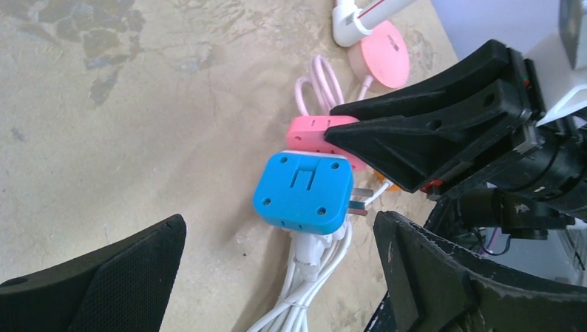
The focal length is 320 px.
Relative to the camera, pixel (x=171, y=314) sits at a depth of 0.262 m.
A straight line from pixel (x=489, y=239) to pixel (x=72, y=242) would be 0.610 m long.
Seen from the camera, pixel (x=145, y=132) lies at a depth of 0.270 m.
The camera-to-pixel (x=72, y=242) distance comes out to 0.232 m.
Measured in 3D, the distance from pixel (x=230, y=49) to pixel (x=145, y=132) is 0.123 m.
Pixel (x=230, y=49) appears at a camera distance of 0.326 m.
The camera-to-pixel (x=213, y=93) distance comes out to 0.309 m.
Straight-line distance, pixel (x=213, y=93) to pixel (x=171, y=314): 0.199 m.
